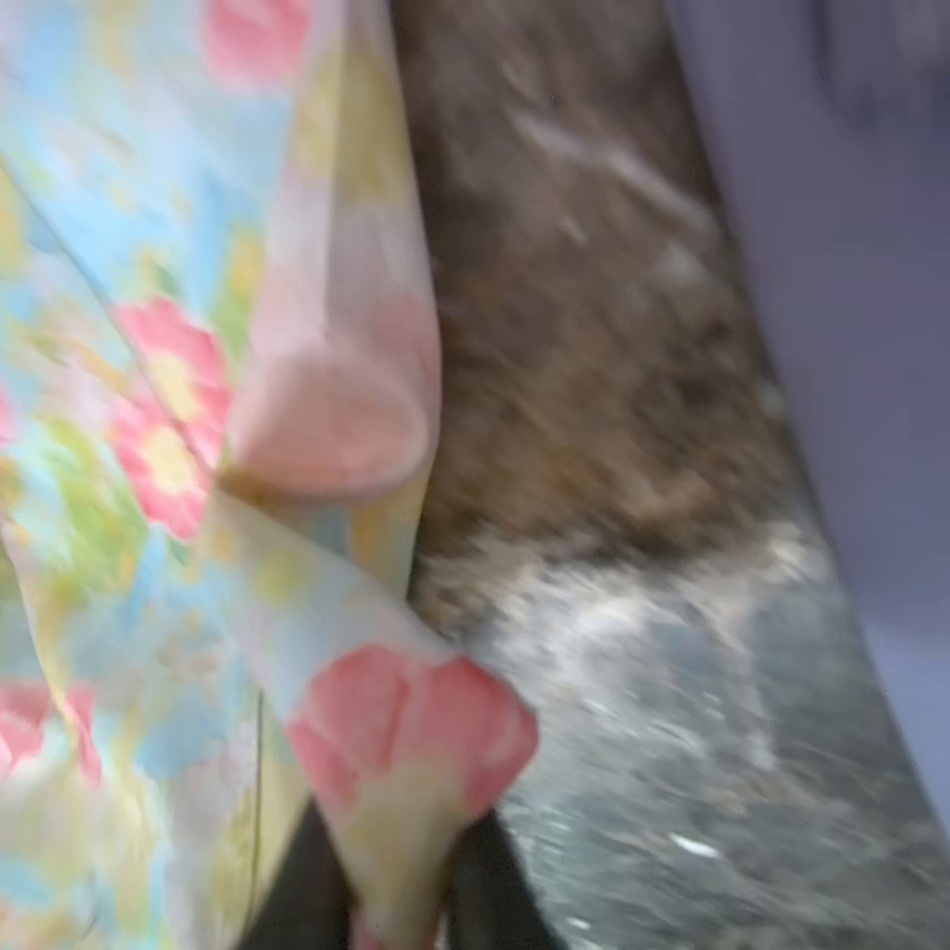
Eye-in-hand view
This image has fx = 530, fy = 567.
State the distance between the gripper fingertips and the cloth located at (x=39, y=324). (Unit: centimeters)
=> 13.1 centimeters
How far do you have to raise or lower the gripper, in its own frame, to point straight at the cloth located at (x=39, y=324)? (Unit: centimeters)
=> up by 5.9 centimeters
